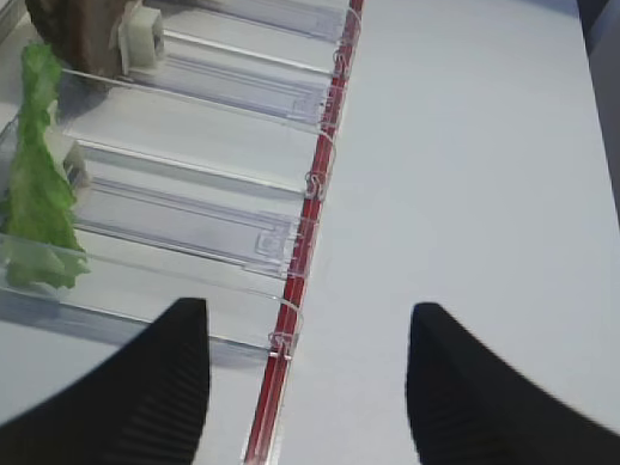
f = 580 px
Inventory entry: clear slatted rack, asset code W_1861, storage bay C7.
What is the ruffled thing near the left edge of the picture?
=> A green lettuce-like leaf
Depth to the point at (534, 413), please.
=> ~7.8 cm
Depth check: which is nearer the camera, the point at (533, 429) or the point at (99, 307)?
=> The point at (533, 429)
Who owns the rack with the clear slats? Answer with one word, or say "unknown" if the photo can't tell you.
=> Unknown
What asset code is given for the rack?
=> W_1861
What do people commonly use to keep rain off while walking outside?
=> An umbrella
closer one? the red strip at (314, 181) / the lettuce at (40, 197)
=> The lettuce
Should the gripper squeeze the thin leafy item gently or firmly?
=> Gently
